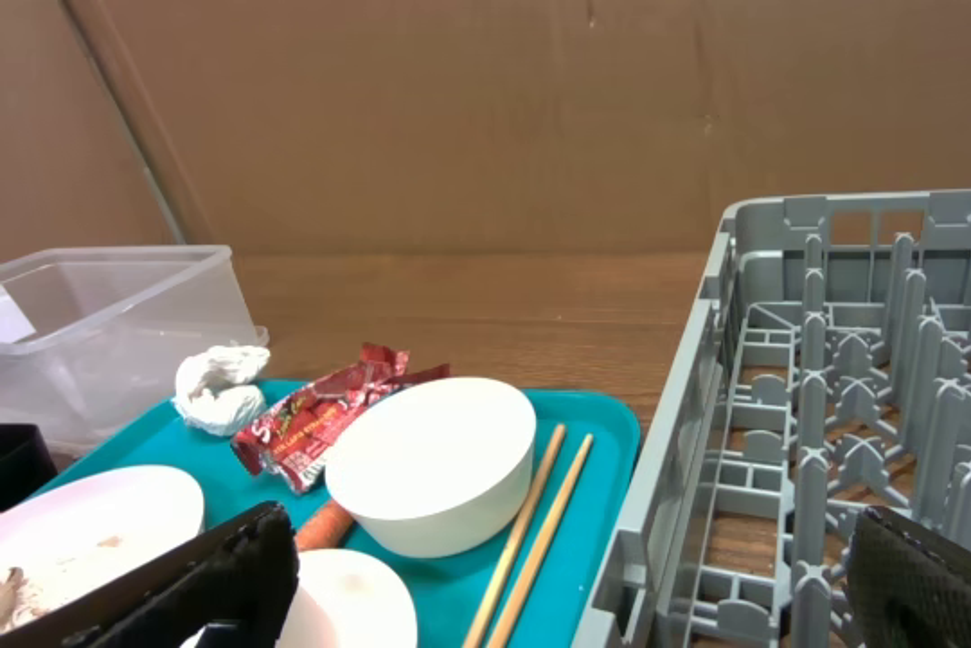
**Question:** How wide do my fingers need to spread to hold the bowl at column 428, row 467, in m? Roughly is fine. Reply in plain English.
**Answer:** The width of the bowl at column 428, row 467 is 0.11 m.

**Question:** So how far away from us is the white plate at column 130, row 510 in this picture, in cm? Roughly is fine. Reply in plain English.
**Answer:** The z-distance from the camera to the white plate at column 130, row 510 is 38 cm.

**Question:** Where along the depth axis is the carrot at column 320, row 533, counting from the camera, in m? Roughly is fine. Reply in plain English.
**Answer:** Relative to the camera, the carrot at column 320, row 533 sits at a depth of 0.32 m.

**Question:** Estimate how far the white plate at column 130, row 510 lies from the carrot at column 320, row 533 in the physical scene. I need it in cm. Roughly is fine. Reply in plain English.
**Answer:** From the carrot at column 320, row 533 to the white plate at column 130, row 510 it is 16 cm.

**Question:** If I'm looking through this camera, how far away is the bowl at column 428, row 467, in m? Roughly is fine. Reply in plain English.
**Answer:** The depth of the bowl at column 428, row 467 is 0.33 m.

